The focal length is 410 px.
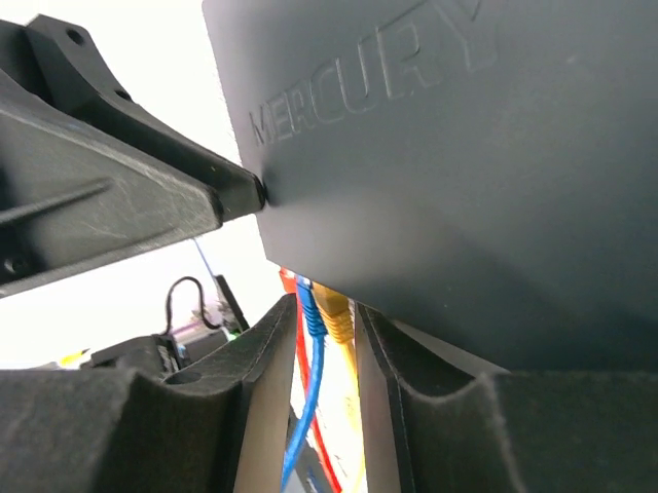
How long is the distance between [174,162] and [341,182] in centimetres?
8.3

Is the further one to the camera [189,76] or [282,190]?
[189,76]

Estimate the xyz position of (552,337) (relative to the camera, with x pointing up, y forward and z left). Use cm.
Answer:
(-1.2, 5.8, -3.2)

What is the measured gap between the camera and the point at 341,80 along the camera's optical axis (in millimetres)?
81

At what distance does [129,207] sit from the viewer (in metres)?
0.124

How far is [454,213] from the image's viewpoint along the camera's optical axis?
6.5 cm

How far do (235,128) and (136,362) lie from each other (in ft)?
1.038

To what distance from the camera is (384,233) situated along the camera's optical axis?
0.282 ft

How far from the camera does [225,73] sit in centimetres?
13.7

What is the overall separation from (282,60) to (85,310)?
71.0 cm

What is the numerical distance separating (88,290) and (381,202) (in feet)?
2.312

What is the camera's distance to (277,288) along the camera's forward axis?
28.0 cm

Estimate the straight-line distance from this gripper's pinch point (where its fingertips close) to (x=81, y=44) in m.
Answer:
0.150

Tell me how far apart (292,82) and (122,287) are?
67.5cm

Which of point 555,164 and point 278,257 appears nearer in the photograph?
point 555,164

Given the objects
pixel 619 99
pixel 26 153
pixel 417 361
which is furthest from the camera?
pixel 26 153

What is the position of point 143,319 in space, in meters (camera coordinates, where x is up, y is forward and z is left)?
(-0.124, 0.721, 0.334)

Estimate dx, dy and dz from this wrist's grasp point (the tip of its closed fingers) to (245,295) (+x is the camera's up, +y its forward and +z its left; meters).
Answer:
(-0.025, 0.255, 0.083)

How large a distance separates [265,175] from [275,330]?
0.059 m

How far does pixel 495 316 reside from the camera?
0.217ft

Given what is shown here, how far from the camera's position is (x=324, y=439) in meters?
0.281

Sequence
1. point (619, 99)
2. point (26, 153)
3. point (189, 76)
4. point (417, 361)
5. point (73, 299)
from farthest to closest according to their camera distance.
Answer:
point (73, 299), point (189, 76), point (26, 153), point (417, 361), point (619, 99)

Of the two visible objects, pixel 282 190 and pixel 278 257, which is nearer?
pixel 282 190

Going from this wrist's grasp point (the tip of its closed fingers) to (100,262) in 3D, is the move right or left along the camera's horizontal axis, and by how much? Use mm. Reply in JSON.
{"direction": "left", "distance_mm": 72}

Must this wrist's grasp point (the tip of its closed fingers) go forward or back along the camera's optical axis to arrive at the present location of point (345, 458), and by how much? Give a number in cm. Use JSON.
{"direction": "forward", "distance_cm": 9.5}

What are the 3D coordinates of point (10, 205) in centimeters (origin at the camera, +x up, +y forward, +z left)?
(1.4, 12.7, 10.1)

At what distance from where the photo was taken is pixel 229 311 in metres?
0.469
